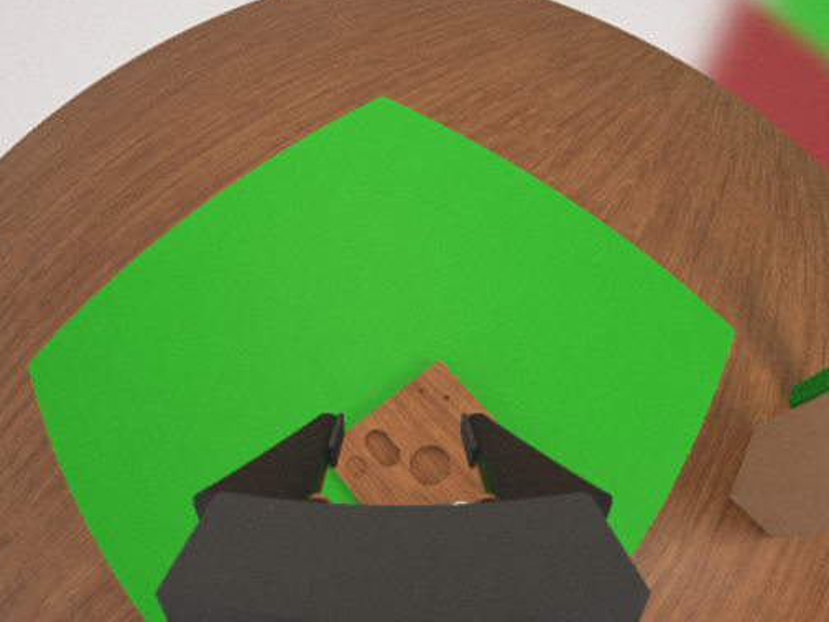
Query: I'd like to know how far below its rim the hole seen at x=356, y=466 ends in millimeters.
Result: Approx. 4 mm
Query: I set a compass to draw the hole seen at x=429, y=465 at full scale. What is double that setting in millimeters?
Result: Approx. 46 mm
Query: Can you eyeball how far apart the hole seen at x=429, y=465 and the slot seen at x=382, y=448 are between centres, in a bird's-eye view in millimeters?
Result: Approx. 56 mm
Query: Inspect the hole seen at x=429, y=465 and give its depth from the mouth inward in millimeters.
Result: Approx. 10 mm
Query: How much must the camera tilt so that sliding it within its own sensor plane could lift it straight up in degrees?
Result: Approx. 61°
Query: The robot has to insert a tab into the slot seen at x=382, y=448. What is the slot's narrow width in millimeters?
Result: Approx. 27 mm
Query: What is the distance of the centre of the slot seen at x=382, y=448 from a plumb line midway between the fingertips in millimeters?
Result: Approx. 45 mm
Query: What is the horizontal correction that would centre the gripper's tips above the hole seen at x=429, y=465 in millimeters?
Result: Approx. 33 mm
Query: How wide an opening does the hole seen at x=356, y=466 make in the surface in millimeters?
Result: Approx. 25 mm
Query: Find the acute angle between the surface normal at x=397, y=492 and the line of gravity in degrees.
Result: Approx. 0°
